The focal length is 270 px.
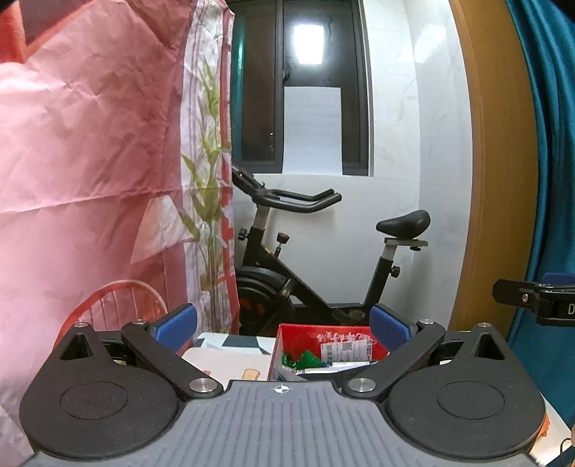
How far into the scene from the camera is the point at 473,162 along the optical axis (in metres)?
0.679

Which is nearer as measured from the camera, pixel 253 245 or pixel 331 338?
pixel 331 338

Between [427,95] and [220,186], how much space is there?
102.8cm

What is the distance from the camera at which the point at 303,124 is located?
1289 mm

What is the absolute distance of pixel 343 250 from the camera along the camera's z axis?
52.16 inches

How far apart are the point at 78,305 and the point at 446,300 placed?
1115mm

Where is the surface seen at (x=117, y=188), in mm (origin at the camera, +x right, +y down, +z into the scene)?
(-276, -79, 367)

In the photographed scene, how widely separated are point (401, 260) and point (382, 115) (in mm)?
755

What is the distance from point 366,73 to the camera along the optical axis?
46.29 inches

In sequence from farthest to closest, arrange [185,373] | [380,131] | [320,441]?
[380,131]
[185,373]
[320,441]

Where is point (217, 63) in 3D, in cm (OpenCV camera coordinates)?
(-21.3, -54.3, 68.5)

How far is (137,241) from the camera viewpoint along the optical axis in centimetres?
42.8

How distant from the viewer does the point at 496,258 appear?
0.681 meters

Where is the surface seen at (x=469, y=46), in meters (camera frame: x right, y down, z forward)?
(0.616, -0.634, 0.543)

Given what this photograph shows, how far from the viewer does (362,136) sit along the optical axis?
1.256 meters

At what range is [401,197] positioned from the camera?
4.060 ft

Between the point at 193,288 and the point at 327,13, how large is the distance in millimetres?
1612

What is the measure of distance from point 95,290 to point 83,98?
289mm

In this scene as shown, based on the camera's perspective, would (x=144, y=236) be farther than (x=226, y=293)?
No

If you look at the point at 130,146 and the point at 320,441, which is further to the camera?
the point at 130,146

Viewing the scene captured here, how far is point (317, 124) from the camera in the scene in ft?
4.190

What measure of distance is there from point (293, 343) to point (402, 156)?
3.457 ft

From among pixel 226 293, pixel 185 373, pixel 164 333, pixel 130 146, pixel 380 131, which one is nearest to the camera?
pixel 185 373
